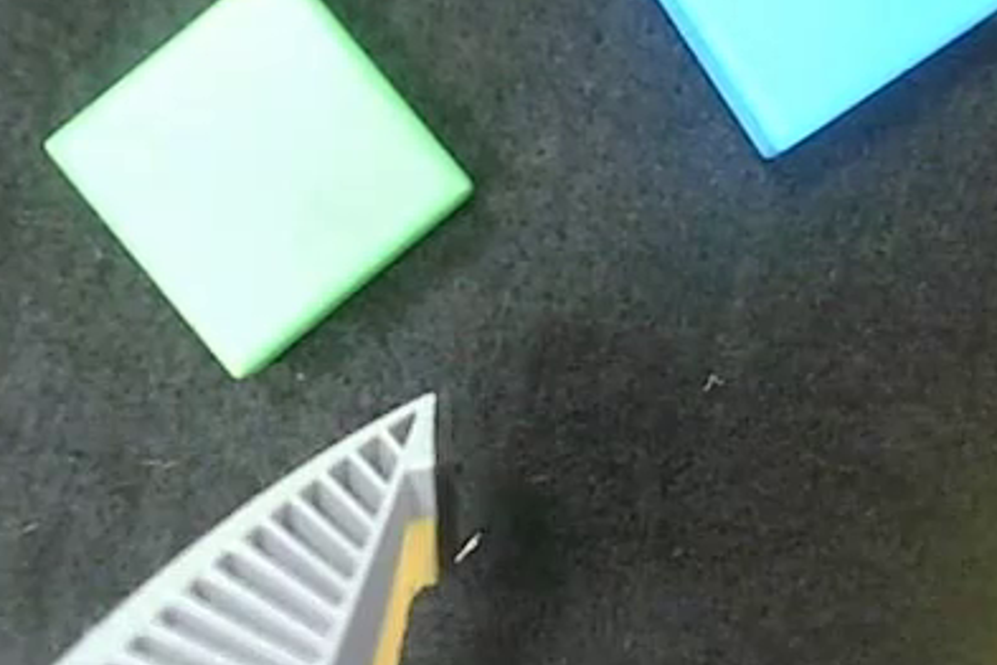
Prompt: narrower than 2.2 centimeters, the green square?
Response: no

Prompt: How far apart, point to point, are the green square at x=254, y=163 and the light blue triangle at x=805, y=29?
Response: Roughly 6.5 centimeters.

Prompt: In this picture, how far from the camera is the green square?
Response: Roughly 13.1 centimeters from the viewpoint.

